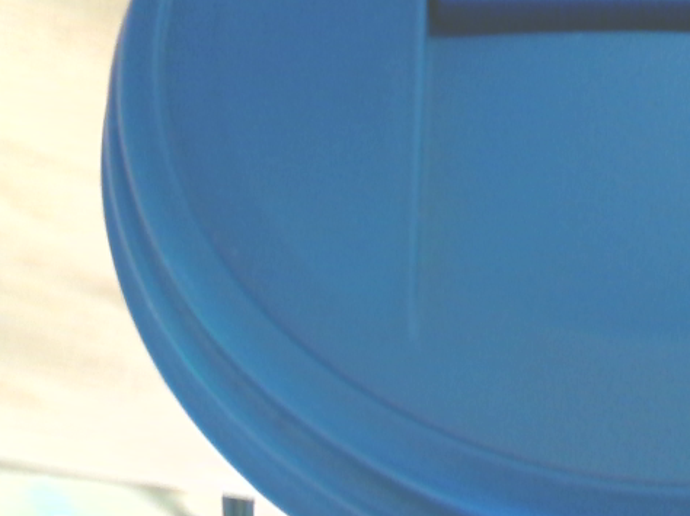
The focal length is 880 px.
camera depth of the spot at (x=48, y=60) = 33.6 cm.
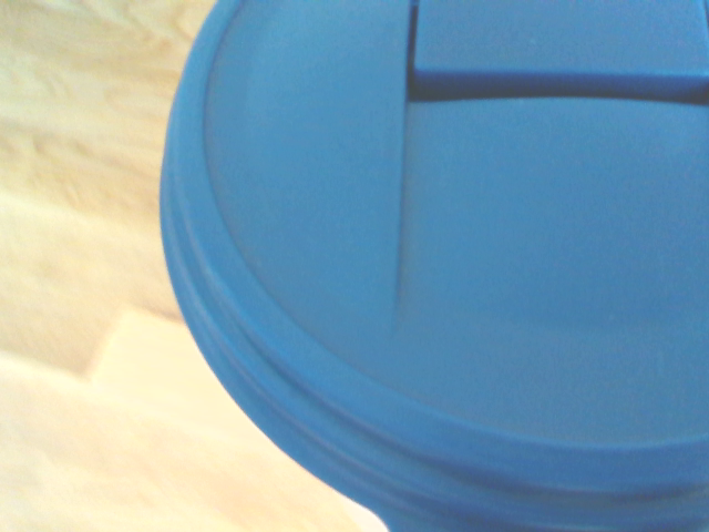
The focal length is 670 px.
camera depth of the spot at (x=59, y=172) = 45.3 cm.
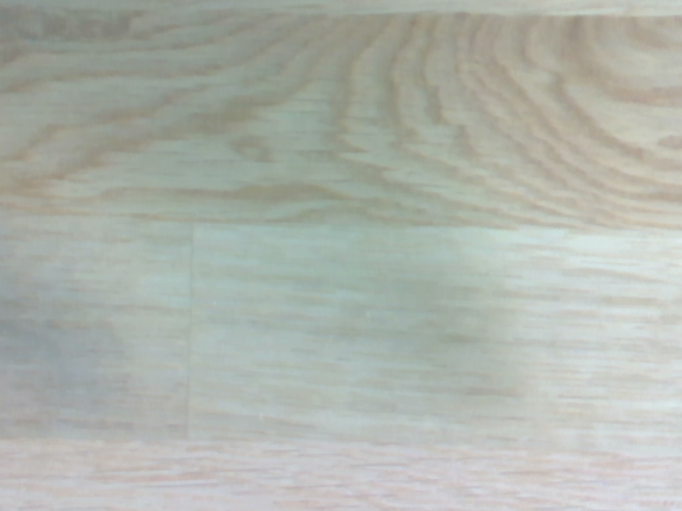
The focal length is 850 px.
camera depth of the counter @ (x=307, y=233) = 20.4 cm.
